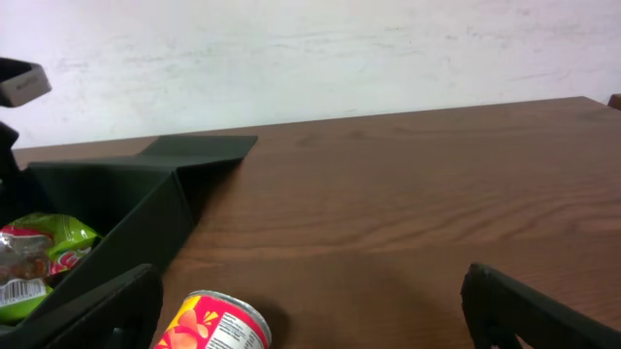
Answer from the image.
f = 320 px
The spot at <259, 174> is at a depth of 45.9 centimetres.
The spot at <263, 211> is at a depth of 38.5 centimetres.
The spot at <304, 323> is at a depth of 25.8 centimetres.
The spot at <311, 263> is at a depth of 31.2 centimetres.
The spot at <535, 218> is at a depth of 33.7 centimetres.
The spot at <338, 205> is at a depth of 38.4 centimetres.
